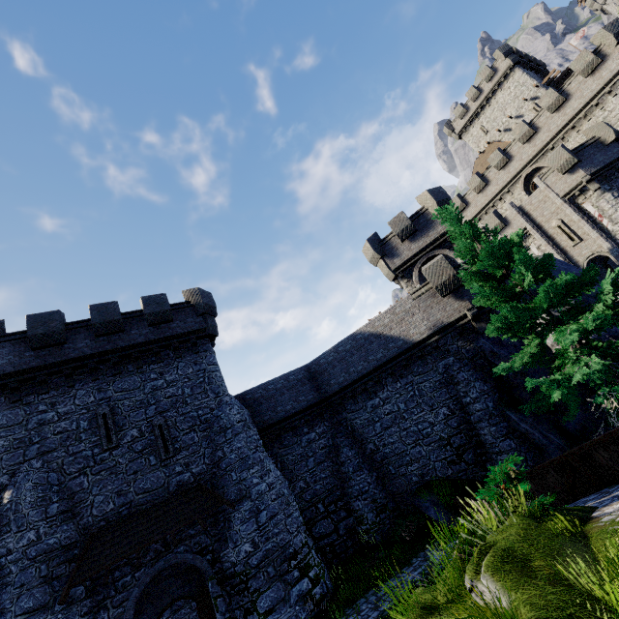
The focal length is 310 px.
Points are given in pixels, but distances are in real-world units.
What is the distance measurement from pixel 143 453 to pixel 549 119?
4174 cm

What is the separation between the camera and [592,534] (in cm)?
505

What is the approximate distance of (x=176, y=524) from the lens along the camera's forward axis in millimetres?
13039

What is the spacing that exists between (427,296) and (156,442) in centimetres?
1602

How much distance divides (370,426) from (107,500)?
13.7 metres

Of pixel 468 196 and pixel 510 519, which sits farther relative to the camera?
pixel 468 196

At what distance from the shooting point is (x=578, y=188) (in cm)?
2527

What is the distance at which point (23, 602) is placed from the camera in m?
10.6

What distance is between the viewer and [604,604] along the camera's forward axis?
3602 mm

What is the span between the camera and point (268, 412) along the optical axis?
19.4 meters

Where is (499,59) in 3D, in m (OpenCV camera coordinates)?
(25.48, -33.52, 41.50)

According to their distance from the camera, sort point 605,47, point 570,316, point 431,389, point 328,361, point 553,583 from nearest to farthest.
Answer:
point 553,583
point 570,316
point 431,389
point 328,361
point 605,47

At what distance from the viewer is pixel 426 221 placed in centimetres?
2192

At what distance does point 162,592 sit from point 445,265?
19943 millimetres

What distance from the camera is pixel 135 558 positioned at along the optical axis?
1191 cm

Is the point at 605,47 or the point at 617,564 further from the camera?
the point at 605,47

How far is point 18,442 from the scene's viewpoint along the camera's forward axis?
43.8ft

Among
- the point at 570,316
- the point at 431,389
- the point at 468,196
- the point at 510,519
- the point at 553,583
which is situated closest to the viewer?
the point at 553,583

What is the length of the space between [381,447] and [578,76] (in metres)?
35.2

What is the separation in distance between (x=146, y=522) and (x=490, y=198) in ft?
134

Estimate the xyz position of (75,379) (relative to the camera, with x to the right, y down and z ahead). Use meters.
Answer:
(-11.58, 3.48, 15.34)

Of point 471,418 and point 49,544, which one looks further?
point 471,418

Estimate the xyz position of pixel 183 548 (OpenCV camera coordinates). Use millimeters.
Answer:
(-5451, 10339, 13367)
